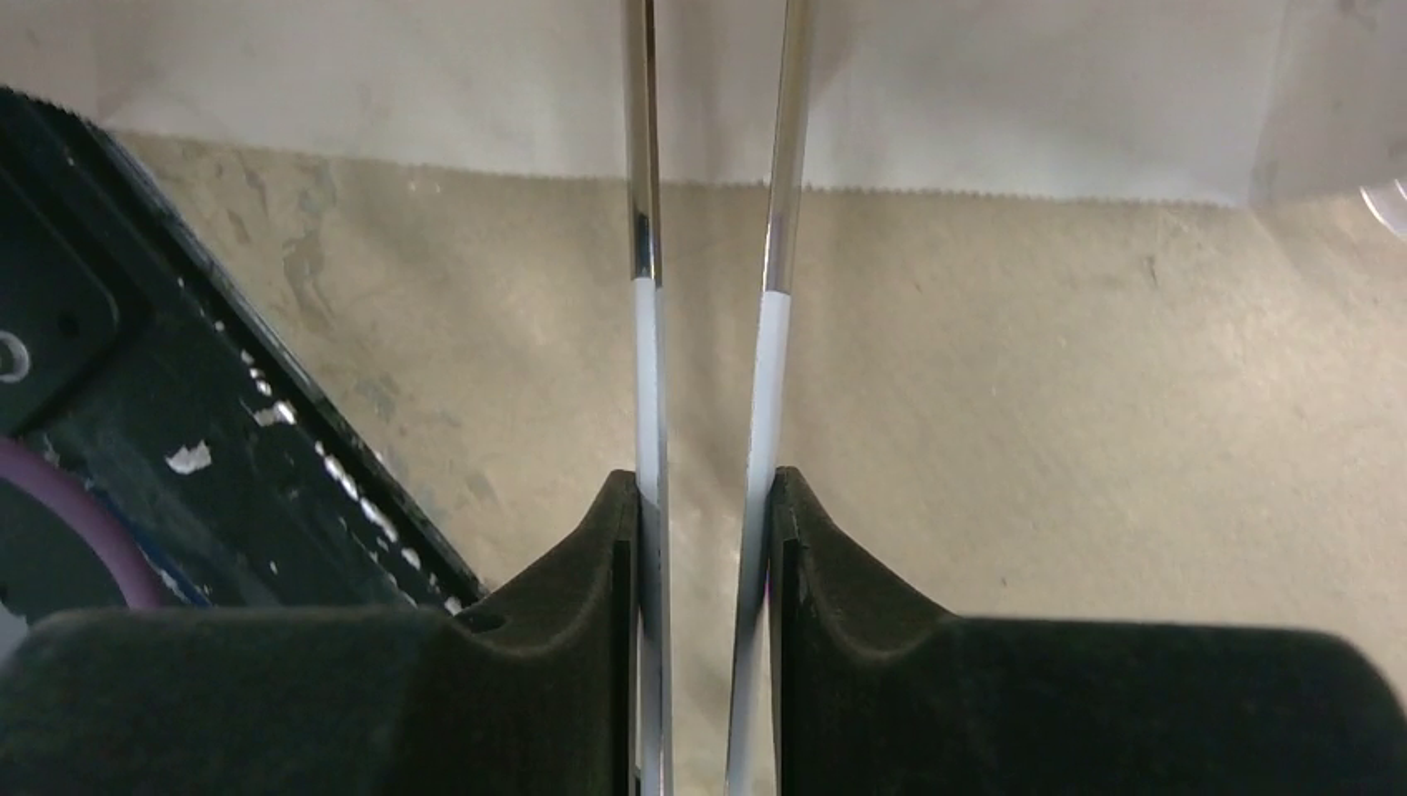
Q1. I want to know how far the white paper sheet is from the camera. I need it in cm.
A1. 15.5 centimetres

